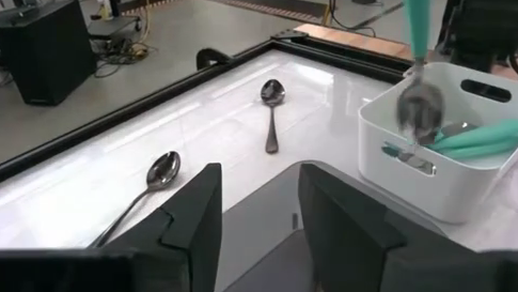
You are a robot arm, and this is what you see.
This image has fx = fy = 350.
**In this wrist photo, which way must the spoon at pixel (161, 173) be shifted sideways to sit at the horizontal centre?**
Right

**moving the gripper 500 millimetres forward: do the fingertips end up past the spoon at pixel (161, 173)? (Y/N)**
Y

